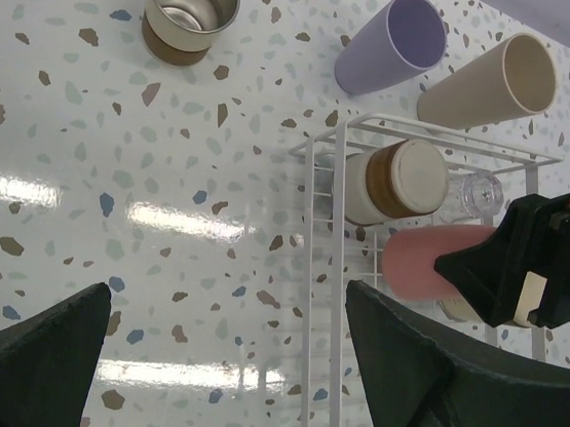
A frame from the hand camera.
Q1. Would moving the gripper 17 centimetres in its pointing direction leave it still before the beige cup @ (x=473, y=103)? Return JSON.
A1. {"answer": true}

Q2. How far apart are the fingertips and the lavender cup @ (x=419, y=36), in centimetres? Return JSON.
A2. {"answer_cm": 39.6}

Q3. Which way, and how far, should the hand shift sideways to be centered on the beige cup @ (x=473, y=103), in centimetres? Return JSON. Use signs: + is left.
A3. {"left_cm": -25.9}

